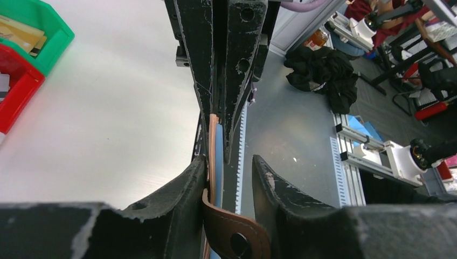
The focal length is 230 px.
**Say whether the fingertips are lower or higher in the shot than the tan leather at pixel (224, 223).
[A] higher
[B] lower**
A

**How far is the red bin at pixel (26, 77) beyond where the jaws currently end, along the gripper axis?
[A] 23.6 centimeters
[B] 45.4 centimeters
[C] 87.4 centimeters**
A

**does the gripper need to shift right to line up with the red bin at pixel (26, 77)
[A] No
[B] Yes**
A

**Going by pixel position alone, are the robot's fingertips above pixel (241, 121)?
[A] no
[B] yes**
A

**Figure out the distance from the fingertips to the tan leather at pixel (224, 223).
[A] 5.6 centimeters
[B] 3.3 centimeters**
A

